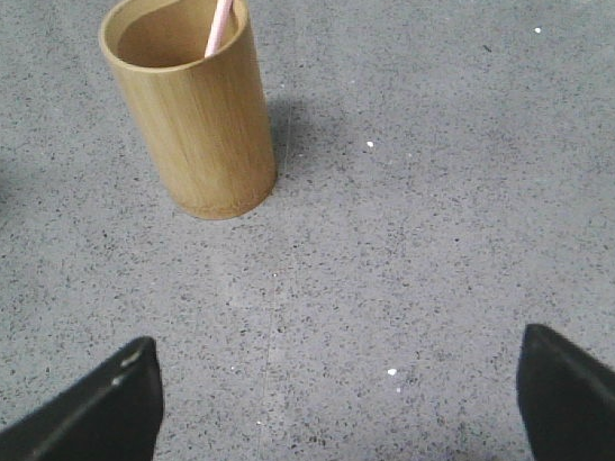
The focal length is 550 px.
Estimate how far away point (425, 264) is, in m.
0.359
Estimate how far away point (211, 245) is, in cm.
37.1
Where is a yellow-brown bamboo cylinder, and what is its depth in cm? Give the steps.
Location: (193, 106)
Endpoints: (130, 110), (261, 85)
Apparent size = sqrt((261 - 130)**2 + (110 - 85)**2) = 133 px
Actual size ~ 7.5 cm
Distance = focal length * actual size / apparent size = 550 * 7.5 / 133 = 31.0 cm
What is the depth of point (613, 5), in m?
0.522
